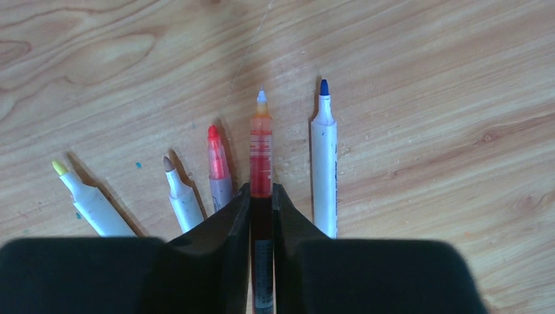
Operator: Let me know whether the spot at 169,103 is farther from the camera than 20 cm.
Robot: Nope
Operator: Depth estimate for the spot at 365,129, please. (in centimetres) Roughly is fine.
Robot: Around 15 cm
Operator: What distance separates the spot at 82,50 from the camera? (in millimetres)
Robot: Around 121 mm
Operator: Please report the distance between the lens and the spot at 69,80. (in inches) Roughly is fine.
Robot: Around 5 in
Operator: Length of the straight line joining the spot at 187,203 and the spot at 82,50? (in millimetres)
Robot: Around 84 mm
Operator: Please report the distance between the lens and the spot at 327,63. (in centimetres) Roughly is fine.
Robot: Around 13 cm
